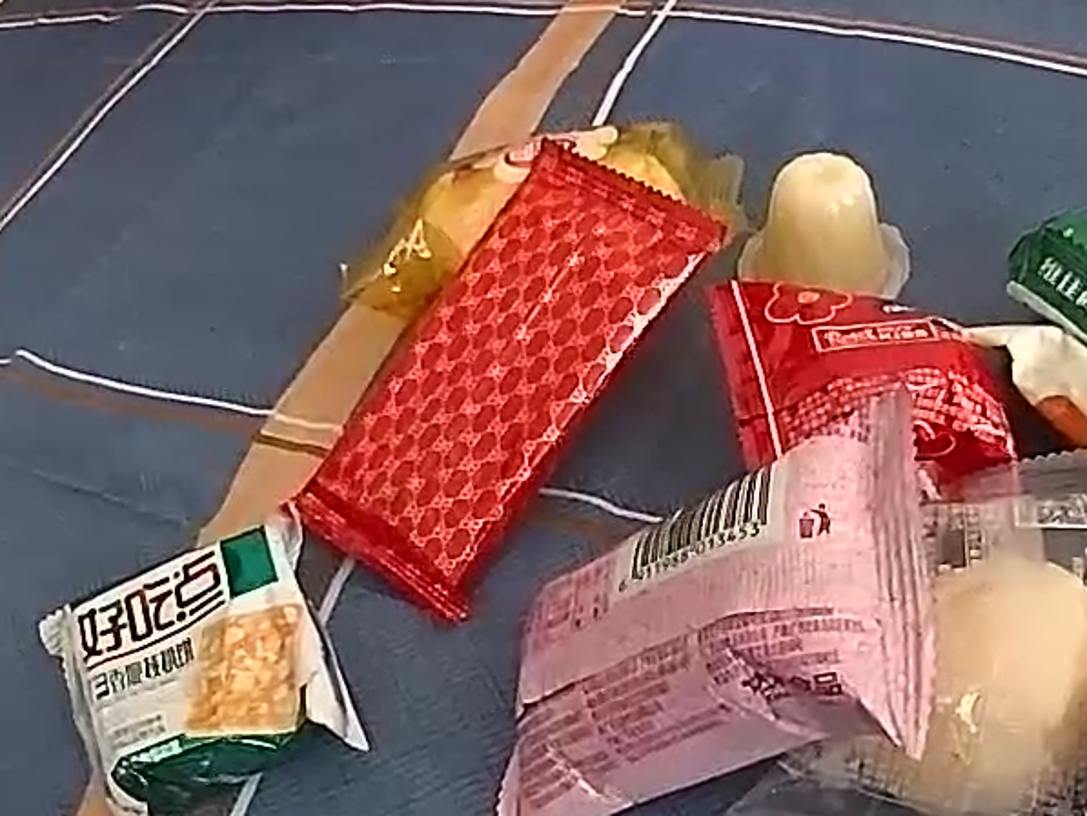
Prompt: Claim one: the pale round bun at pixel (1005, 685) sits left of the pink packet at pixel (714, 640). Claim two: the pale round bun at pixel (1005, 685) sits right of the pink packet at pixel (714, 640). Which claim is false, the first claim or the second claim?
Response: the first claim

Prompt: Viewed upside down, would the small green-and-white cracker packet at pixel (195, 676) look lower in the photo than the long red bar at pixel (523, 376)?
Response: no

Prompt: If this photo were rotated 180 degrees, would the pale round bun at pixel (1005, 685) end up right of centre?
Response: no

Prompt: After rotating the picture half a turn, is the long red bar at pixel (523, 376) on the left or right of the pink packet at pixel (714, 640)?
Response: right

Prompt: Copying the photo's arrangement of the small green-and-white cracker packet at pixel (195, 676) and the long red bar at pixel (523, 376) onto a shelf, which side would the long red bar at pixel (523, 376) occupy, left or right?
Response: right

